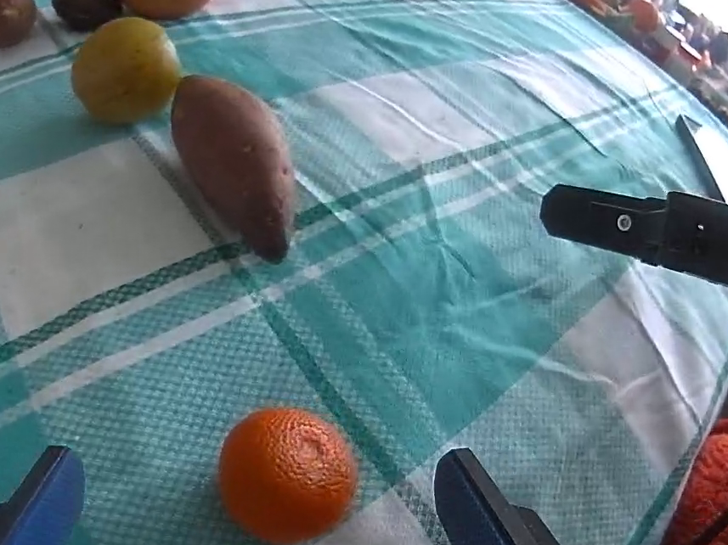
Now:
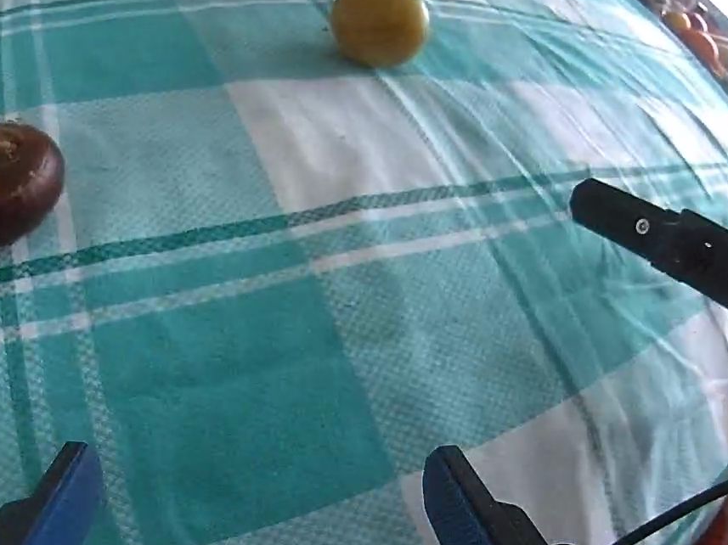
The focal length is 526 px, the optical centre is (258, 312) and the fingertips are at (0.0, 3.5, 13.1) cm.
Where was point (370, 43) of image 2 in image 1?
[112, 100]
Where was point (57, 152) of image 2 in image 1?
out of view
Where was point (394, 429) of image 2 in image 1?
out of view
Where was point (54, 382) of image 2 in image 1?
out of view
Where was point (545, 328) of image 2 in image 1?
[350, 402]
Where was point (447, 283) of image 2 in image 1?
[200, 383]
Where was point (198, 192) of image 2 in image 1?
out of view
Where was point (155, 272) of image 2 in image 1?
out of view
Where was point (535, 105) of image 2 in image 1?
[348, 107]
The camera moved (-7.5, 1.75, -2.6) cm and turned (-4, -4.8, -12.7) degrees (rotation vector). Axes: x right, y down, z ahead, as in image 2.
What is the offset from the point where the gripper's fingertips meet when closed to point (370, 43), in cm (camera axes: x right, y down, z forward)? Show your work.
In image 1: (112, 100)
Lens distortion: too large to triangulate
Depth ≈ 22.2 cm
Right of the camera ≈ 5.3 cm
Down from the camera ≈ -12.8 cm
Offset = (right, down, depth) - fingertips = (5.3, -12.8, 22.2) - (0.0, 3.5, 13.1) = (5.3, -16.3, 9.1) cm
Is that point where the fingertips would close? no
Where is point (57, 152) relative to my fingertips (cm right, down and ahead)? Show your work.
In image 1: out of view, so can't triangulate
Depth ≈ 16.2 cm
Right of the camera ≈ -6.8 cm
Down from the camera ≈ -5.4 cm
Offset = (right, down, depth) - fingertips = (-6.8, -5.4, 16.2) - (0.0, 3.5, 13.1) = (-6.8, -8.9, 3.1) cm
Is that point where the fingertips would close? no
